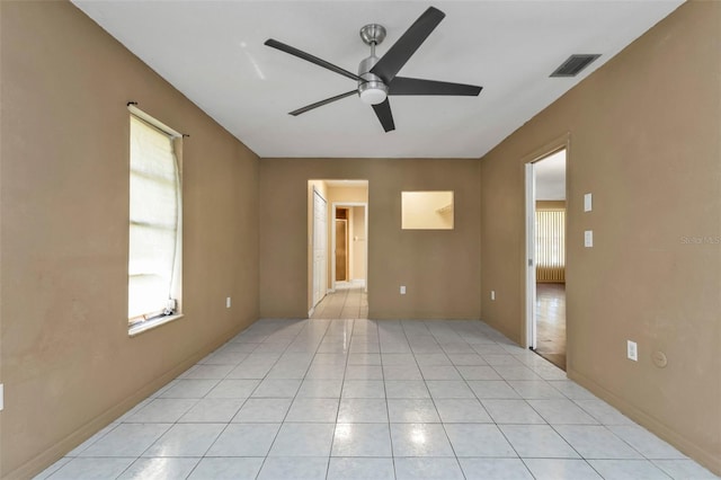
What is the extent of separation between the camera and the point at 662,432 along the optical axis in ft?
5.79

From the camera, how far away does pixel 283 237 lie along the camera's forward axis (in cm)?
464

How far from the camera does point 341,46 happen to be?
198 centimetres

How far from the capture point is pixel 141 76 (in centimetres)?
218

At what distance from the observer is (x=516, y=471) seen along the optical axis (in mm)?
1519

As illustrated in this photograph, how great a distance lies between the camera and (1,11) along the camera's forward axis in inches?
53.2

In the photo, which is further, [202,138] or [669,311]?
[202,138]

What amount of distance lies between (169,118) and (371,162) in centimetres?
273

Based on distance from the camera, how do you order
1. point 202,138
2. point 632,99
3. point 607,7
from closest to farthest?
point 607,7 → point 632,99 → point 202,138

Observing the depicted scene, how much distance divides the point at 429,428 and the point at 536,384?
1.17 metres

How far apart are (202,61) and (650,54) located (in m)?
2.92

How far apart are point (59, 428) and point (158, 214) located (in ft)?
4.77

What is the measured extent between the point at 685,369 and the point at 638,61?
186 cm

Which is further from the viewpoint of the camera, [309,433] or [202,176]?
[202,176]

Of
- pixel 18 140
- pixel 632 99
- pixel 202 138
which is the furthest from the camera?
pixel 202 138

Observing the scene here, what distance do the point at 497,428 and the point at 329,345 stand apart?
196cm

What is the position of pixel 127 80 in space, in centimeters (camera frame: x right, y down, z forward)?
(-157, -108, 205)

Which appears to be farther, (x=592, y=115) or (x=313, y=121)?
(x=313, y=121)

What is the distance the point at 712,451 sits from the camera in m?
1.52

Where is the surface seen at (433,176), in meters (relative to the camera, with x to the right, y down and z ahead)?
(1.10, -0.96, 4.61)

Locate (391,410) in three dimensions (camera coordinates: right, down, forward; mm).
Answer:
(211, 1163, 2070)

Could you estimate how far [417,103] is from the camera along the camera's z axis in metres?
2.79

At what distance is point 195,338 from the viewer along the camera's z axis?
114 inches
